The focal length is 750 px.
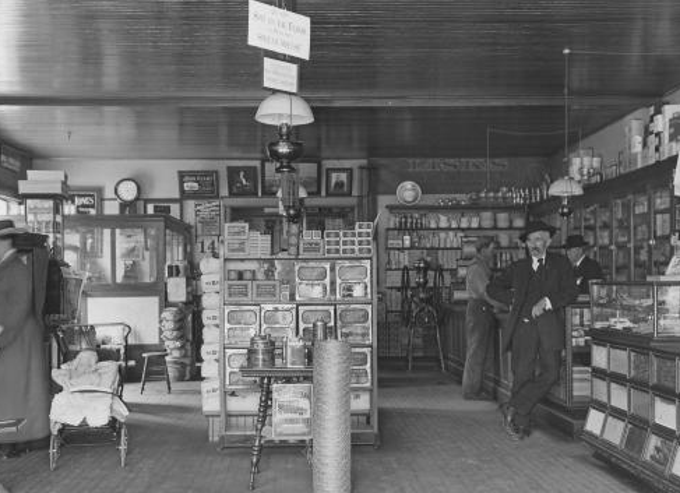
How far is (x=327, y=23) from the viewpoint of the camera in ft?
21.6

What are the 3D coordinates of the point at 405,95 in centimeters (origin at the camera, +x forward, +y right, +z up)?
(904, 78, 180)

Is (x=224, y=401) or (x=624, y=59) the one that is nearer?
(x=224, y=401)

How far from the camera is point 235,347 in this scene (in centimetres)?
639

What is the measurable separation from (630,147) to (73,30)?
6.77 meters

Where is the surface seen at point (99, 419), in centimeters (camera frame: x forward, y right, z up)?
(565, -182, -131)

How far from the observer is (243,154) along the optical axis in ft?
43.5

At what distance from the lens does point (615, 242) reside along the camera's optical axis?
34.0 ft

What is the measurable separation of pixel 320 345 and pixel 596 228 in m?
7.37

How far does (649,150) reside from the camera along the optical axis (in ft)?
30.1

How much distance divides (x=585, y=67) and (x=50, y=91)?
6.07 m

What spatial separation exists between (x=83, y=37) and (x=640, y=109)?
23.1ft

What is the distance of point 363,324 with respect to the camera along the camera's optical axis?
643 centimetres

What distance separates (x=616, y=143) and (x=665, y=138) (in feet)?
6.74

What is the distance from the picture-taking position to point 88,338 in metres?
7.85

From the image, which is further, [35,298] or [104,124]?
[104,124]

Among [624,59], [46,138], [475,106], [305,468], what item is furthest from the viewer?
[46,138]

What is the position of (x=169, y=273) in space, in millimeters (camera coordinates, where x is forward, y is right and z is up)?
(11325, -2564, -403)

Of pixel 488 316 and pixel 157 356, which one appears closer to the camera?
pixel 488 316

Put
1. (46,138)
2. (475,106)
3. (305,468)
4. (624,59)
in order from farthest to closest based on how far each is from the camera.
(46,138) > (475,106) > (624,59) > (305,468)

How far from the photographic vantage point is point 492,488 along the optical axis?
16.5 feet

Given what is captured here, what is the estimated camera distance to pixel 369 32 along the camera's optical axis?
6844 mm

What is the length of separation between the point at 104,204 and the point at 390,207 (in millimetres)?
5124
